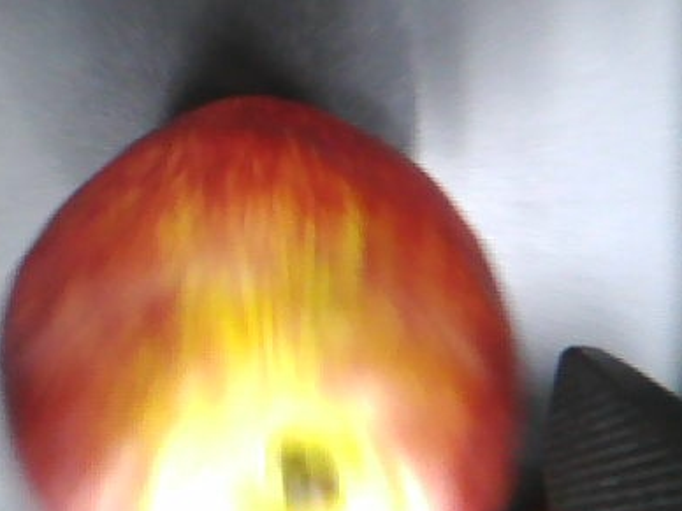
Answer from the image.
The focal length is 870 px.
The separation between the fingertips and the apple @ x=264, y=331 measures 0.03 m.
